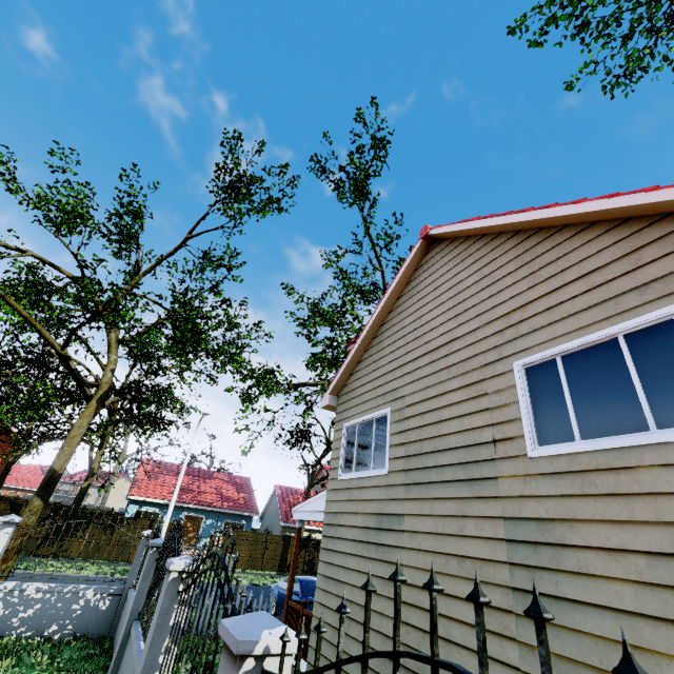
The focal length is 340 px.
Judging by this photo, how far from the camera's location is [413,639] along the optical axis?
16.4 feet

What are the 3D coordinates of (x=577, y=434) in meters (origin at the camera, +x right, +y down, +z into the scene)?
(2.91, 1.18, 4.07)

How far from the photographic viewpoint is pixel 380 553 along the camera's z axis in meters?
6.20

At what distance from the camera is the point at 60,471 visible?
37.6 ft

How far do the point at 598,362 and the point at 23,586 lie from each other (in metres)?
13.0

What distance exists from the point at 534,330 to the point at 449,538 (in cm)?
338

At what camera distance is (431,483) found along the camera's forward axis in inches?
226

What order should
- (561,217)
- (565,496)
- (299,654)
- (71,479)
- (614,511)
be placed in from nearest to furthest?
(299,654)
(614,511)
(565,496)
(561,217)
(71,479)

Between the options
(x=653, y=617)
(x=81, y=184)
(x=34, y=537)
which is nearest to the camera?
(x=653, y=617)

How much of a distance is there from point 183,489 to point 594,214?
109 feet

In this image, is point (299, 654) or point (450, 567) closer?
point (299, 654)

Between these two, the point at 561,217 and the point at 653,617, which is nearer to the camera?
the point at 653,617

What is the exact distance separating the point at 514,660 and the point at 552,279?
4.84m

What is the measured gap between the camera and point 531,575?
156 inches

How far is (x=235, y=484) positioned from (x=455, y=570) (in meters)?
32.6

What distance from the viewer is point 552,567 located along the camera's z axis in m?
3.80

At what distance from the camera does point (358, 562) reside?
6633 millimetres

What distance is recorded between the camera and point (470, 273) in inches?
263

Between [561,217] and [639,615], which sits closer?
[639,615]

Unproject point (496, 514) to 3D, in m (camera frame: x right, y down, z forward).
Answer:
(2.16, 2.40, 4.56)

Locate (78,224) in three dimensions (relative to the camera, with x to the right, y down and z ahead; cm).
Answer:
(-978, -424, 1274)

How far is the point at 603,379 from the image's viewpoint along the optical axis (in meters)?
4.05

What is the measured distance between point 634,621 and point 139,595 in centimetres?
808
